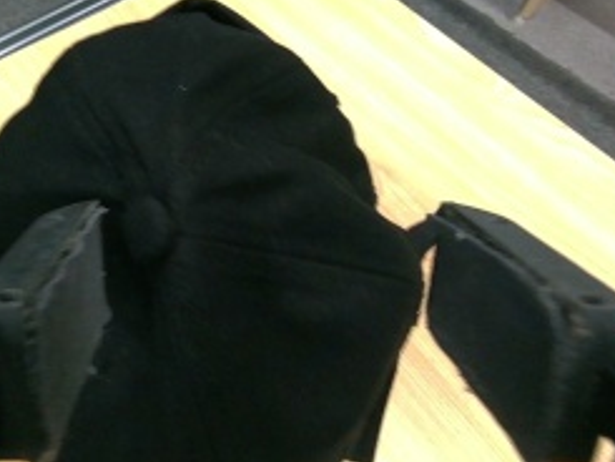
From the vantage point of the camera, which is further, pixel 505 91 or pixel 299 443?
pixel 505 91

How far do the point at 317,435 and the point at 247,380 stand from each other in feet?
0.09

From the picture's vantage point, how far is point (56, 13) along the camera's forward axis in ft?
4.47

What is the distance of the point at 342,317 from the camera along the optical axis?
6.27 inches

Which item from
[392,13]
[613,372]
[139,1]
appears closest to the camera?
[613,372]

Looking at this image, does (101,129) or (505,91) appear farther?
(505,91)

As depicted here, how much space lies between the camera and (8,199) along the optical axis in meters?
0.16

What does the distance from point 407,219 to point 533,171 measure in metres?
0.13

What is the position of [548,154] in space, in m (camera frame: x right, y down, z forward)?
(0.205, -0.067, 0.508)

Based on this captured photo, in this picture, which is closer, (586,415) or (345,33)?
(586,415)

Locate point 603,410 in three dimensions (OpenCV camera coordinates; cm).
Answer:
(3.7, 2.3, 7.7)

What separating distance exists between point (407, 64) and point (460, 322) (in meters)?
0.48

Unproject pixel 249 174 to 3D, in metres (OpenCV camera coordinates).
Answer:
(-0.016, -0.015, 0.147)

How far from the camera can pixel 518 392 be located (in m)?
0.08

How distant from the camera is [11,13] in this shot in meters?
1.34

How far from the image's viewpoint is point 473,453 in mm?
374

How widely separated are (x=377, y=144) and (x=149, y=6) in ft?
0.88

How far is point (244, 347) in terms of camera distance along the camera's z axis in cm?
15.0

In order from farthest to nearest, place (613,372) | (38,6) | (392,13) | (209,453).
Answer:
(38,6) → (392,13) → (209,453) → (613,372)

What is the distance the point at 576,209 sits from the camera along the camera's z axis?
0.48 metres

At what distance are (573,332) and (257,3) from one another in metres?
0.54

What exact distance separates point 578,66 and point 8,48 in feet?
4.76

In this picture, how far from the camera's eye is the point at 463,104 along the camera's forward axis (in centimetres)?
52.1
